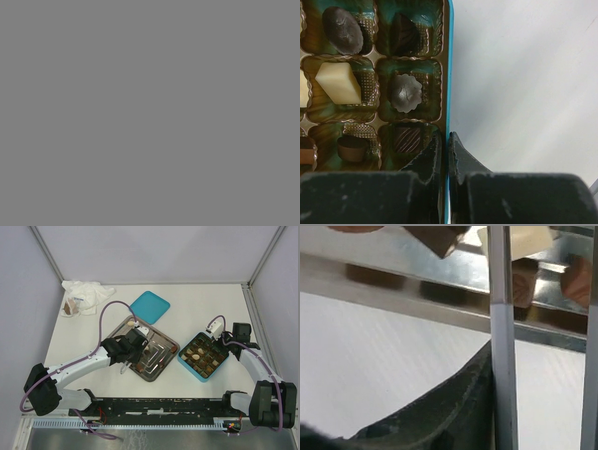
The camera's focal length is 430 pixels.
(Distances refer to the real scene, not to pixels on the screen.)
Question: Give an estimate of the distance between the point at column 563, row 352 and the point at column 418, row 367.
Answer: 3.5 in.

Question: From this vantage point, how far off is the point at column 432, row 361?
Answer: 10.7 in.

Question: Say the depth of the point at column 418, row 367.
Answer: 10.9 in.

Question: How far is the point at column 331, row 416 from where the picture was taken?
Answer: 12.1 in.

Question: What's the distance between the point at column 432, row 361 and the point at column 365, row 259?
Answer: 2.8 in.

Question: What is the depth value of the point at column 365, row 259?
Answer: 10.1 in.

